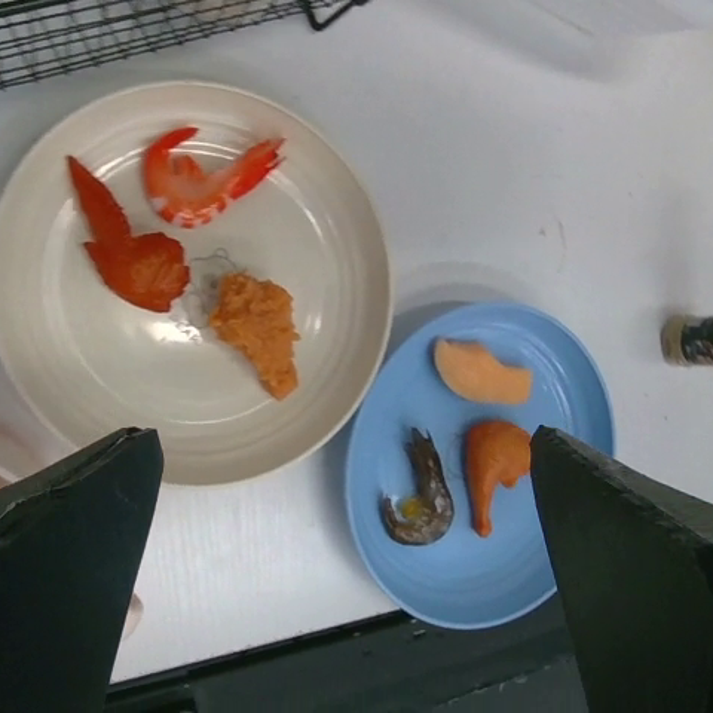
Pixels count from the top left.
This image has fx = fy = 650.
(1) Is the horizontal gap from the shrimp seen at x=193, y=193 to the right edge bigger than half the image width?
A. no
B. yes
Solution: B.
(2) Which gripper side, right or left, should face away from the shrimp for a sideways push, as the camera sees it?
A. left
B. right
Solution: B.
